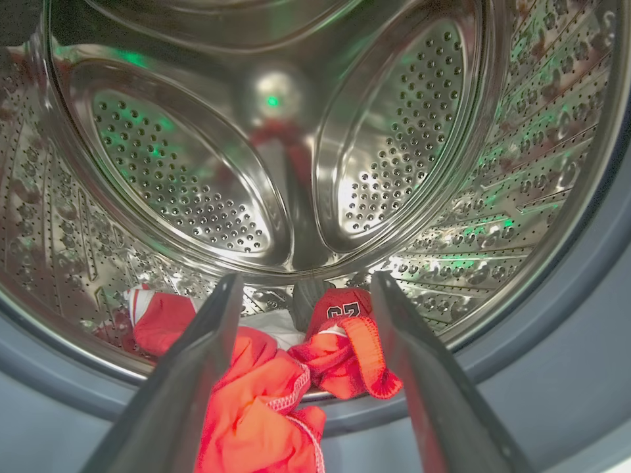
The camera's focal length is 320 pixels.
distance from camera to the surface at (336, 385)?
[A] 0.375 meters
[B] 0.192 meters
[B] 0.192 meters
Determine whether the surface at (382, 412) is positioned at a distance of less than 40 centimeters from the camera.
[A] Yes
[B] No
[A] Yes
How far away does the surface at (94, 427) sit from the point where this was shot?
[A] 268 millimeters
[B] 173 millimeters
[B] 173 millimeters
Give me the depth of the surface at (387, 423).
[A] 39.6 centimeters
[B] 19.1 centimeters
[B] 19.1 centimeters
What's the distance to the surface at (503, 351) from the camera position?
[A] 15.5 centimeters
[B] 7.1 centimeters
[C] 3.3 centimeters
[A] 15.5 centimeters
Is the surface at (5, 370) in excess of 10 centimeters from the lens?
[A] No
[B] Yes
[B] Yes
